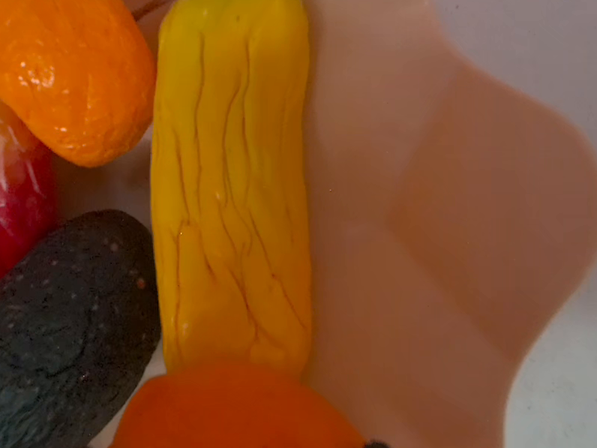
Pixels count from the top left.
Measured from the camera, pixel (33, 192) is 14.7cm away.
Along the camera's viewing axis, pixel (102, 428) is 14.8cm out.
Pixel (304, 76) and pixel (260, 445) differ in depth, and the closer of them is pixel (260, 445).
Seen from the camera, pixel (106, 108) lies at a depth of 13.9cm.
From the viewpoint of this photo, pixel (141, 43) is 14.2cm away.
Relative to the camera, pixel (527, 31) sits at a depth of 19.3cm.
